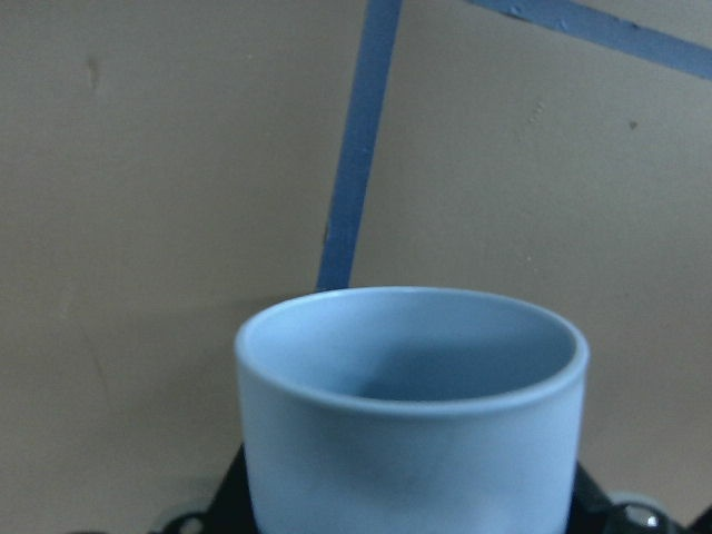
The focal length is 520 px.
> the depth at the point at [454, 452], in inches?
Approx. 4in
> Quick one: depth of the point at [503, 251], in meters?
Approx. 0.17m
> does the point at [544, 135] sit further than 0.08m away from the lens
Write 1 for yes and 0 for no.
1
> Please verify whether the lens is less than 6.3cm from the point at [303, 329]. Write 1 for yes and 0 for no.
0
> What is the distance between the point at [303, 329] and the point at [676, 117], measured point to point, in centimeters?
Approx. 15cm
